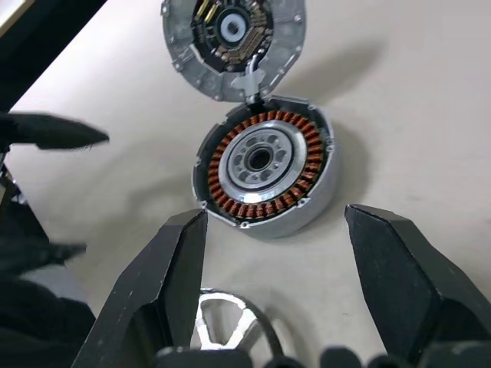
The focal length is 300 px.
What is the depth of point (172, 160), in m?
0.251
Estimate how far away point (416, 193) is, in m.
0.148
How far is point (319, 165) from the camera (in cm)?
16.4
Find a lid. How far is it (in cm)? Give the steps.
Location: (232, 47)
Edge pixels: (169, 50), (301, 50)
Apparent span = 301 − 169 = 132 px
Physical span ≈ 8.5 cm
Distance = focal length × physical span / apparent span = 300 × 8.5 / 132 = 19.3 cm
